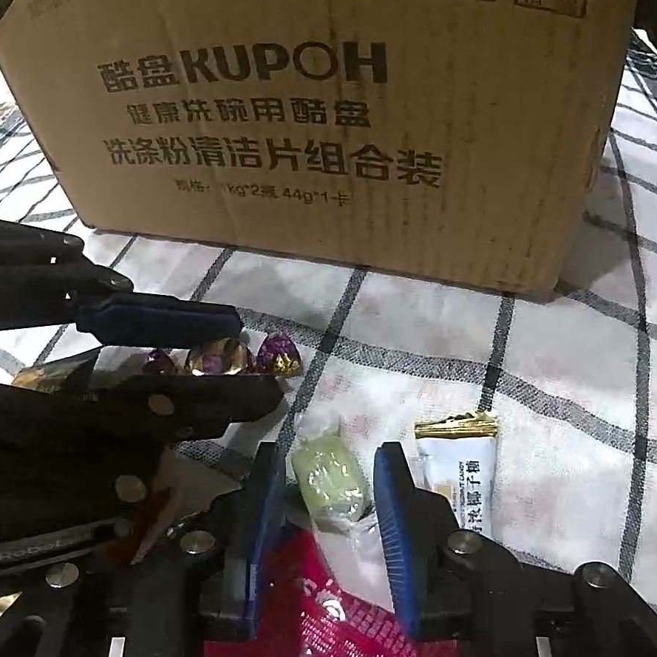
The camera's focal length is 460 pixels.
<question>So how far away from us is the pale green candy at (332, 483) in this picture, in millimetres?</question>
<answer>The camera is 126 millimetres from the pale green candy at (332, 483).</answer>
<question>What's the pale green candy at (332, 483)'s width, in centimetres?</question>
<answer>Best guess: 1.9 centimetres.</answer>
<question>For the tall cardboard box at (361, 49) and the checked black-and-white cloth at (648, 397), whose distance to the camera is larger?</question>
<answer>The checked black-and-white cloth lies farther out.</answer>
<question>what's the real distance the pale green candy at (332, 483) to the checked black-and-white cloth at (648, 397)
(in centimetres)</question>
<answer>It comes to 11.7 centimetres.</answer>
